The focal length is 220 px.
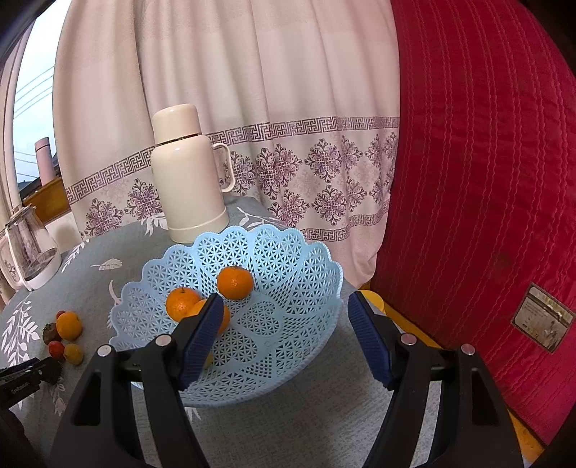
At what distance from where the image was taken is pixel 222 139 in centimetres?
57.8

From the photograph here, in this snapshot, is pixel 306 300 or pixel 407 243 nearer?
pixel 306 300

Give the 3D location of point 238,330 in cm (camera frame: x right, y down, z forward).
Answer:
(-4.5, 8.9, 19.5)

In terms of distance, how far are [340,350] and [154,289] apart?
203 mm

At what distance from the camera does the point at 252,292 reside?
0.798 ft

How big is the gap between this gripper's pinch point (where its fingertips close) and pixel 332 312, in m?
0.04

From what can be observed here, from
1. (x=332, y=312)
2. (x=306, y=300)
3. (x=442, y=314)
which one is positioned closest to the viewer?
(x=332, y=312)

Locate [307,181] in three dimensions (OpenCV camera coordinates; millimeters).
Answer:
(76, -194, 750)

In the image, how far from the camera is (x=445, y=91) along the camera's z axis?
0.55m

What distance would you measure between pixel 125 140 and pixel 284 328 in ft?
2.00

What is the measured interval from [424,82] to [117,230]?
1218 mm

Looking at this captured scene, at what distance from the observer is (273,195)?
2.061 feet

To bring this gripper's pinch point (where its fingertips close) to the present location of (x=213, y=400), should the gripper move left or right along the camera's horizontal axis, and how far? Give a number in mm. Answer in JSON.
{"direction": "left", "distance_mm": 46}

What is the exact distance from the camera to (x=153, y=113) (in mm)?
451

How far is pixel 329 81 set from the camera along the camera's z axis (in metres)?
0.59

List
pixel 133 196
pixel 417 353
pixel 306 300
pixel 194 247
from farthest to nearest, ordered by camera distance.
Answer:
pixel 133 196
pixel 194 247
pixel 306 300
pixel 417 353

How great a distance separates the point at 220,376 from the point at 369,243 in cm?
92.5

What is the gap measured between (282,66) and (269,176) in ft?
1.23

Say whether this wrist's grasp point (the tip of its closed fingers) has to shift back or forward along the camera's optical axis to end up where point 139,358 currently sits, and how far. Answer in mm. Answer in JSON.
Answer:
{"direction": "back", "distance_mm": 68}

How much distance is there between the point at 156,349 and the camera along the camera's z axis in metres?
0.06

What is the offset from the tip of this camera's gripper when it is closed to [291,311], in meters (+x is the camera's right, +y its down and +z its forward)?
(0.004, 0.036, 0.078)

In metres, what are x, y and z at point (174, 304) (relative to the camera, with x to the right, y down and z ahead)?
(-0.110, 0.066, 0.192)

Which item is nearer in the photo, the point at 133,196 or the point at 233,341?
the point at 233,341

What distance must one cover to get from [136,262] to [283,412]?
340 millimetres

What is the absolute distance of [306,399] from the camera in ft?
0.42

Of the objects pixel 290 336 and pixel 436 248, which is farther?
pixel 436 248

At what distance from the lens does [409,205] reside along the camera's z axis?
864 mm
